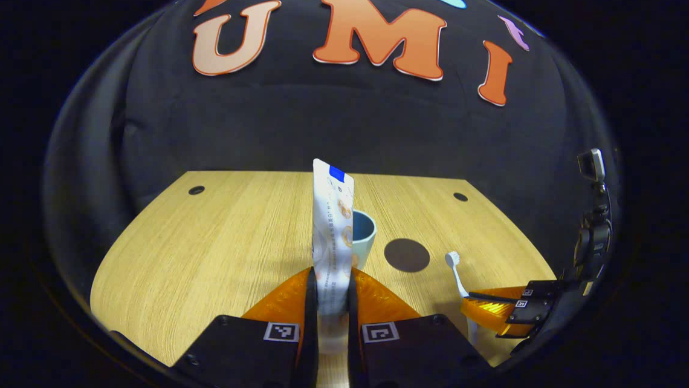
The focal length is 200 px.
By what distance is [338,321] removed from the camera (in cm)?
10.5

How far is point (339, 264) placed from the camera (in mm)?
120

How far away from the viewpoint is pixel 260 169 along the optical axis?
621mm

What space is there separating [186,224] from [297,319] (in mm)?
464

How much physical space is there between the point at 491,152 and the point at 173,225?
1.135 metres

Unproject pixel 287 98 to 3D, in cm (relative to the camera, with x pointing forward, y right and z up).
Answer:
(47.6, -15.7, 31.1)

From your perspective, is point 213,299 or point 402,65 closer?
point 213,299

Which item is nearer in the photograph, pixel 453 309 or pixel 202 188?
pixel 453 309

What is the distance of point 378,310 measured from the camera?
3.46 inches

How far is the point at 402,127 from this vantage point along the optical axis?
1.833ft

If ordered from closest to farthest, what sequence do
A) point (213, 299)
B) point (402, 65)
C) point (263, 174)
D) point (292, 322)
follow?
point (292, 322) < point (213, 299) < point (402, 65) < point (263, 174)

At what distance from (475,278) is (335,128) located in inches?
22.93

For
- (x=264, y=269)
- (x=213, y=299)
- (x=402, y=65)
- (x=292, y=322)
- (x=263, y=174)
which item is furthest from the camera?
(x=263, y=174)

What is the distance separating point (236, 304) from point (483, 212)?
73.8cm

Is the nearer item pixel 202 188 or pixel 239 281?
pixel 239 281

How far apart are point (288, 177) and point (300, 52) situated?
1.470ft

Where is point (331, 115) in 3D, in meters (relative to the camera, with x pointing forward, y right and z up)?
(0.523, -0.035, 0.261)

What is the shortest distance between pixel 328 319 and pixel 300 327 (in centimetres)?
4.7

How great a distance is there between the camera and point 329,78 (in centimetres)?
44.6

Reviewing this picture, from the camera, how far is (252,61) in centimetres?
37.9

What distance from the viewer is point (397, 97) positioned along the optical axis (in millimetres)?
493

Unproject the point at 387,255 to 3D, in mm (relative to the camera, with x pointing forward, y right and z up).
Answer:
(361, 86, -139)

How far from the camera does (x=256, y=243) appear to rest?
358 millimetres
